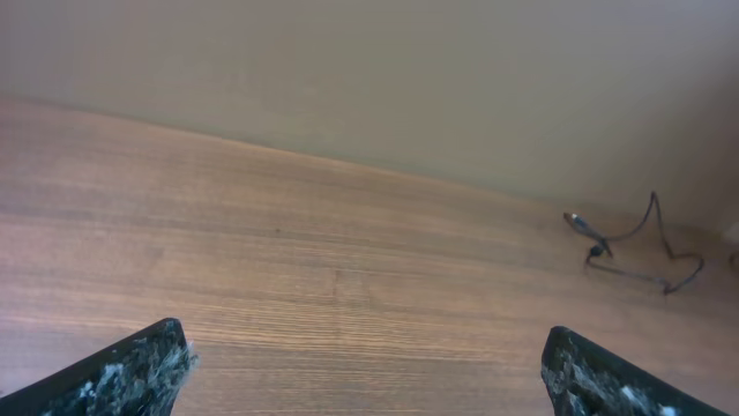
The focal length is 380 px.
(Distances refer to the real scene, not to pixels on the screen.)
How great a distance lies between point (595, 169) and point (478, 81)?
31.7cm

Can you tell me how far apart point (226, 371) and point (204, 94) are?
0.428 metres

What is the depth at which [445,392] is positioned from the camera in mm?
297

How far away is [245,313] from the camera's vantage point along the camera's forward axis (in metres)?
0.308

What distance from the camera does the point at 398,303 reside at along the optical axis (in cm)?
37.0

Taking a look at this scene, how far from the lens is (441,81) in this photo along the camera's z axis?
0.591 m

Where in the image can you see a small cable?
[595,247]

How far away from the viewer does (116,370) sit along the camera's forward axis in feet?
0.228

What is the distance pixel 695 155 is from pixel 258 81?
839 millimetres

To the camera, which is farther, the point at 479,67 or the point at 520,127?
the point at 520,127

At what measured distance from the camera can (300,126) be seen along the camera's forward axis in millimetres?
598

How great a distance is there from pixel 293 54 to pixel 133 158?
256 mm

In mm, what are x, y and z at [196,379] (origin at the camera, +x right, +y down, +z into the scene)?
(-117, 115, 251)

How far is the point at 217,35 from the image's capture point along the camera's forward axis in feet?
1.676

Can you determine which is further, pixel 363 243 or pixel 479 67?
pixel 479 67

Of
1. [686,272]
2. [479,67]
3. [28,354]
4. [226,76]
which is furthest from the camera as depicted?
[686,272]

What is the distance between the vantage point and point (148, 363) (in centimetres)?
7.9

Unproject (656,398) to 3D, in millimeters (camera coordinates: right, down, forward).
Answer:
(47, 31, 61)
